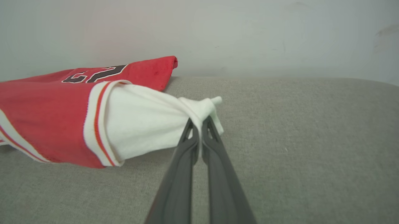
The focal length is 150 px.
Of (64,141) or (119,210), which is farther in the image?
(119,210)

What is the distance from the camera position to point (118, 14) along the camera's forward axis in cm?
33.9

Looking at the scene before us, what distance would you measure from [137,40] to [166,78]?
0.585 ft

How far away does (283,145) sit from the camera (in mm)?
184

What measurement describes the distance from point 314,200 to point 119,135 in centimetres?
19.2

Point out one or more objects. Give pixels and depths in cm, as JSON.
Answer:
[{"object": "pale wall", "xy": [249, 37], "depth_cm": 35.5}, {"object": "white sleeve", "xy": [146, 131], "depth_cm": 11.6}]

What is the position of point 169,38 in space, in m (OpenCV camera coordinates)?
(-0.073, -0.177, 0.375)

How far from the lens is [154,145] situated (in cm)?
12.5

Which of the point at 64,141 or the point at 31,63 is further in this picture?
the point at 31,63

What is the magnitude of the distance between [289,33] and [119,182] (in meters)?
0.426

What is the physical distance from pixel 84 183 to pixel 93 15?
370mm

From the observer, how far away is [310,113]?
214mm

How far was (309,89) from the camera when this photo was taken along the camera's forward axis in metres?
0.252

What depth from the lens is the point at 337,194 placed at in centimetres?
14.8

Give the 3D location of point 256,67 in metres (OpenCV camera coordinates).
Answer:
(0.158, -0.117, 0.417)

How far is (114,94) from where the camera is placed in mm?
121

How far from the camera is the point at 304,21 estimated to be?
31.6 centimetres
